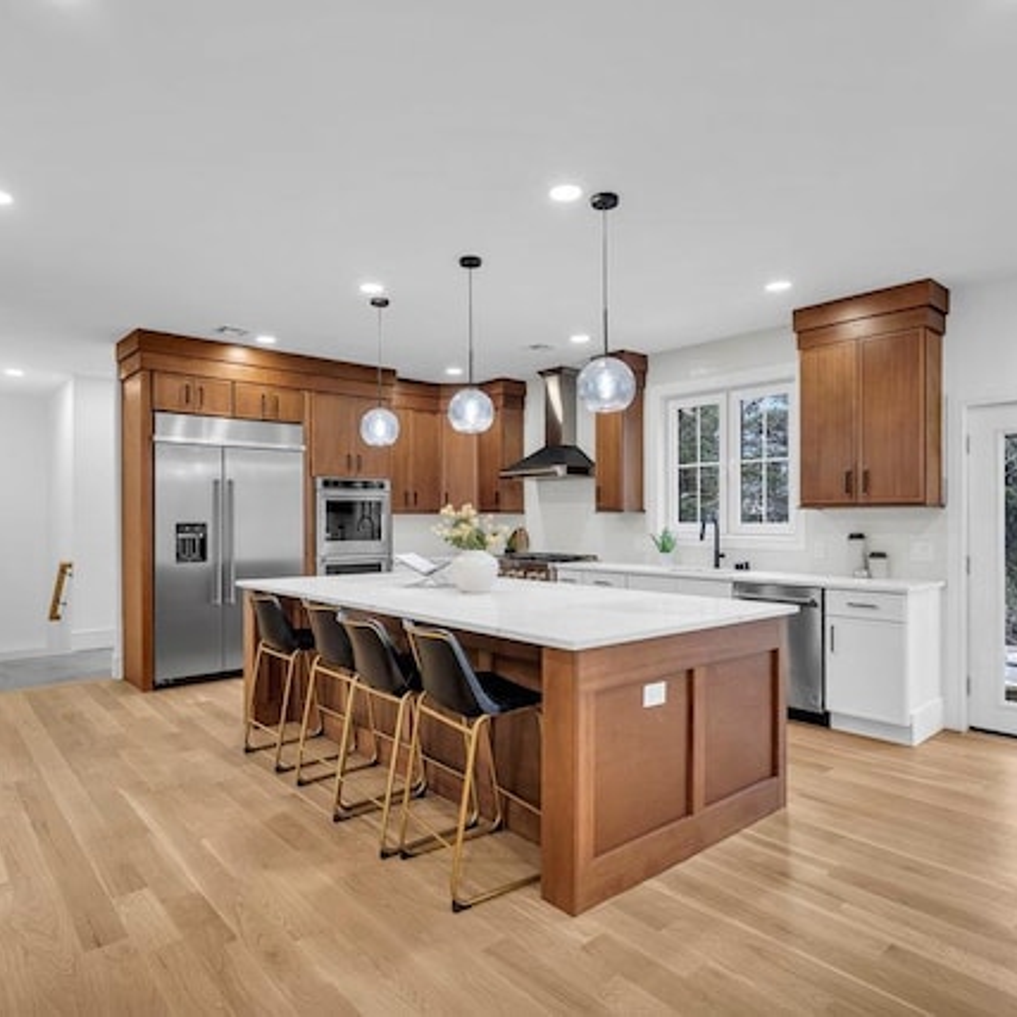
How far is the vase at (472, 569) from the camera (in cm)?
376.4
